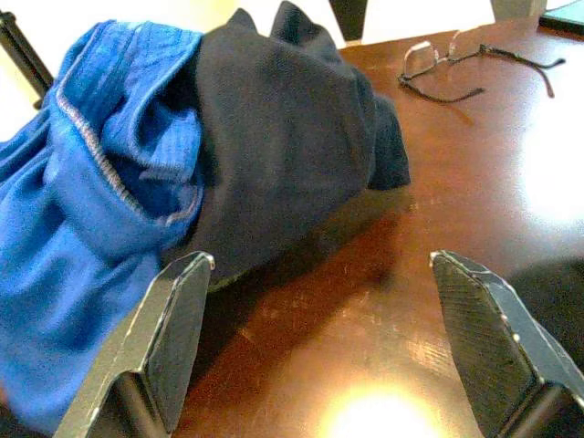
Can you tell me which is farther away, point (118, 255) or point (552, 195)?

Point (552, 195) is more distant.

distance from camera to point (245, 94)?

I'd estimate 8.2 inches.

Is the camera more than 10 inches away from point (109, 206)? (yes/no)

No.

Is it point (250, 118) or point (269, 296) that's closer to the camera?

Point (250, 118), by the look of it.

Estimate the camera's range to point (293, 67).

Depth: 8.4 inches.

